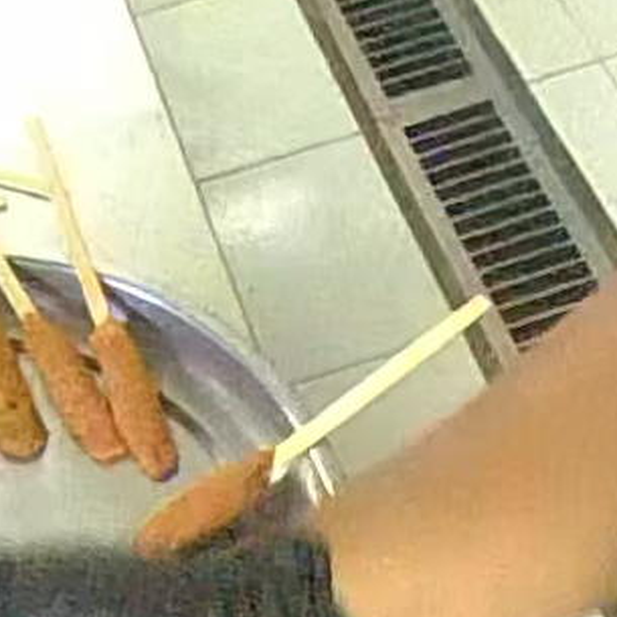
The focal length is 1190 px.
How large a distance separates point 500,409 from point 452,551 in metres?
0.05

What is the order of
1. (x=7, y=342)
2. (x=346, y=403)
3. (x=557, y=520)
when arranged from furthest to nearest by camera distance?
(x=7, y=342) > (x=346, y=403) > (x=557, y=520)

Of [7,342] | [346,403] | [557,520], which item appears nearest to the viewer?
[557,520]

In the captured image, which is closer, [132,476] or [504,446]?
[504,446]

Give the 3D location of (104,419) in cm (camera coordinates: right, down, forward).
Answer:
(-10.5, 5.7, 60.7)

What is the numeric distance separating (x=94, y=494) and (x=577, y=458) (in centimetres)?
30.7

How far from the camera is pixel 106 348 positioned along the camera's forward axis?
0.62 meters

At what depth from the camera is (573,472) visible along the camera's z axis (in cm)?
36.7

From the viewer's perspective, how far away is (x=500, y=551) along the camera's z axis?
365mm

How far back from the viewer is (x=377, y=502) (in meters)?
0.36

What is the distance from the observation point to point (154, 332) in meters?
0.63

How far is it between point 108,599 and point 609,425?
0.16 m

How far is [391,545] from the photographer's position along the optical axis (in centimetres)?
36.1

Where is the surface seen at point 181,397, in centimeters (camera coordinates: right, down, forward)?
(-6.7, 4.7, 62.1)

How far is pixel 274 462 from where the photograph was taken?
56.5 cm

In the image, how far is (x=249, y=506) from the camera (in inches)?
21.77

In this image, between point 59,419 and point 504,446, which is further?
point 59,419

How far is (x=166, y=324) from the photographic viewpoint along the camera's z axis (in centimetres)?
62.8

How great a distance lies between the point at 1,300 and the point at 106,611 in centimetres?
33.6

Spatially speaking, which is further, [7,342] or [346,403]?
[7,342]

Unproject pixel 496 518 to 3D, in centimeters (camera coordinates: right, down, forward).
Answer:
(5.8, 6.5, 36.5)

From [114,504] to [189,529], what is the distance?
0.228 ft

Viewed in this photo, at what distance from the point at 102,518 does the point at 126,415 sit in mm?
54
